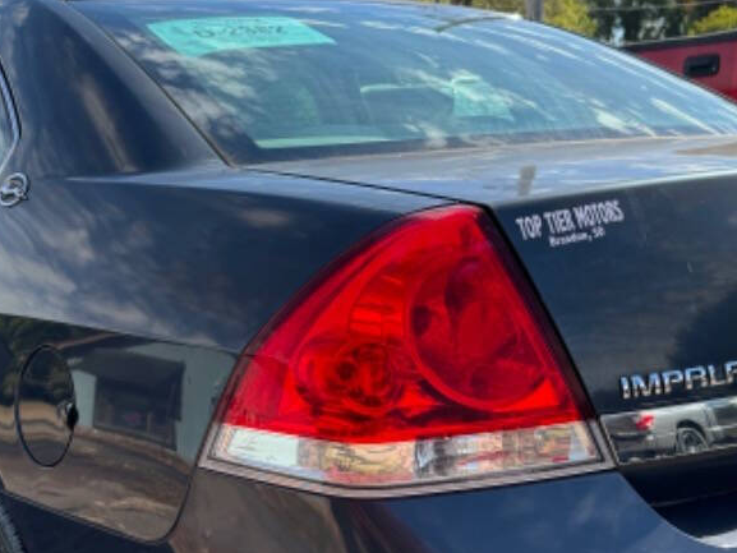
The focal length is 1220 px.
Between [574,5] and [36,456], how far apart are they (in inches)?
2429

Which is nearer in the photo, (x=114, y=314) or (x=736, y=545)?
(x=736, y=545)

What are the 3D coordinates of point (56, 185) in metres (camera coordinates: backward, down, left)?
(-2.17, -0.16, 0.55)

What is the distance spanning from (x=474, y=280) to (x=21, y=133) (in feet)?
3.88

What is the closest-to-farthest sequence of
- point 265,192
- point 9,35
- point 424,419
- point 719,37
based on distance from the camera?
1. point 424,419
2. point 265,192
3. point 9,35
4. point 719,37

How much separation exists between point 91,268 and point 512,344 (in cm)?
76

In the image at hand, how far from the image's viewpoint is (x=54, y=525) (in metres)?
1.96

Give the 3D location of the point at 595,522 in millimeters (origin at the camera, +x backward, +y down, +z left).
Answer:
(-1459, 299, -276)

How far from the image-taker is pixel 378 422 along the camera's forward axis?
58.7 inches

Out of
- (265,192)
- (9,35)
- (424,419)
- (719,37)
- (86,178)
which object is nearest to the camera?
(424,419)

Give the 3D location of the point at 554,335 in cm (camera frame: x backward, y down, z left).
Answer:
(-154, 7, -24)

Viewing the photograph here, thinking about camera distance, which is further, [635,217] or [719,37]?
[719,37]

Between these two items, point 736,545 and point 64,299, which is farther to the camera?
point 64,299

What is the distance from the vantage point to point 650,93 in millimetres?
2822

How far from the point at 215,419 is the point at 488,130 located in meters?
0.96

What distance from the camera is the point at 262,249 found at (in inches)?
66.0

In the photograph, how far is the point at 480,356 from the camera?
1.52 meters

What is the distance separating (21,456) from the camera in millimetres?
2045

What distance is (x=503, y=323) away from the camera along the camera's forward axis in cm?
153

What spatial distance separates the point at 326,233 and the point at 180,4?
4.30ft

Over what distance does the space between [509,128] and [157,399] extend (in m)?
0.98

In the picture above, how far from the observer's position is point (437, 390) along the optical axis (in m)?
1.51

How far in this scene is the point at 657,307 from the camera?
1603 mm
